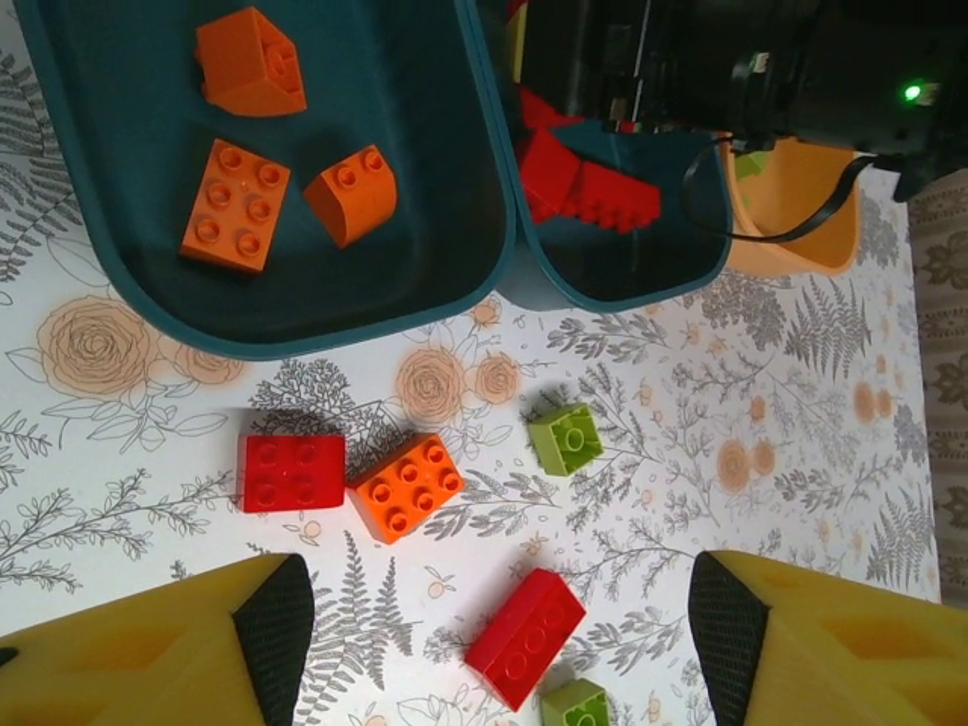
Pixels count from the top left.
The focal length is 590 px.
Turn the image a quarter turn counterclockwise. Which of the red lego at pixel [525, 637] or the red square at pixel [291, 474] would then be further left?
The red square.
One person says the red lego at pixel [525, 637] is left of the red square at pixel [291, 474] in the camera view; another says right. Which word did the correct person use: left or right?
Right.
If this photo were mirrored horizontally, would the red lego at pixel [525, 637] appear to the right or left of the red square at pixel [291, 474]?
Left.
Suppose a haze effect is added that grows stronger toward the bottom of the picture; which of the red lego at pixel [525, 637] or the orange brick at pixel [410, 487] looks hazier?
The red lego.
